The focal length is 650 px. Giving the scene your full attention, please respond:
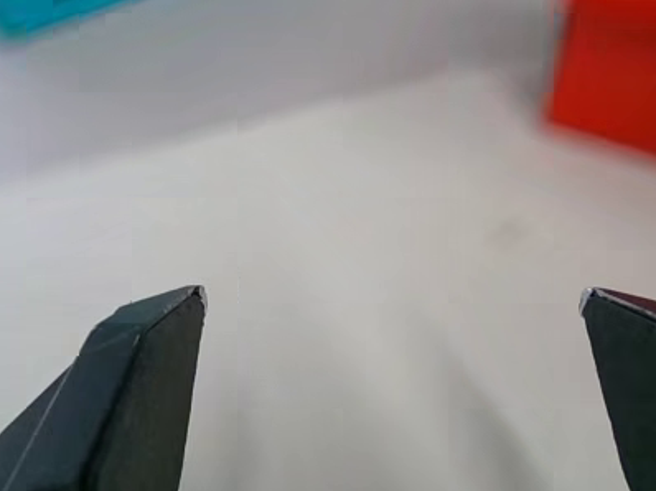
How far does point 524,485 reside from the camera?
15.3 centimetres

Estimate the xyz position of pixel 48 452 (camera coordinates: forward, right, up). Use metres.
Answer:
(0.062, -0.027, -0.020)

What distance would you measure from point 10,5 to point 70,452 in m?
0.35

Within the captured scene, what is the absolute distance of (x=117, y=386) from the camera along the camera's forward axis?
6.8 cm

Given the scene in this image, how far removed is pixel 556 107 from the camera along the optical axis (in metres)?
0.28

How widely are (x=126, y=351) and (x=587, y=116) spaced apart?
0.811 feet

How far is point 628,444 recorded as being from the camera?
87 mm

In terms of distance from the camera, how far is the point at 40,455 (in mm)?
62

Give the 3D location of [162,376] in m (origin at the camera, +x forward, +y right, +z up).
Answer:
(0.081, -0.021, -0.016)

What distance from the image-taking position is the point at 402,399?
0.18 meters

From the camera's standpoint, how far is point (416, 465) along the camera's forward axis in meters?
0.16

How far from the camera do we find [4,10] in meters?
0.35

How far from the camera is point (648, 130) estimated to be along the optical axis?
0.852 feet

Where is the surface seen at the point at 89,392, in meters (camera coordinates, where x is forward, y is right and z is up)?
(0.068, -0.025, -0.015)
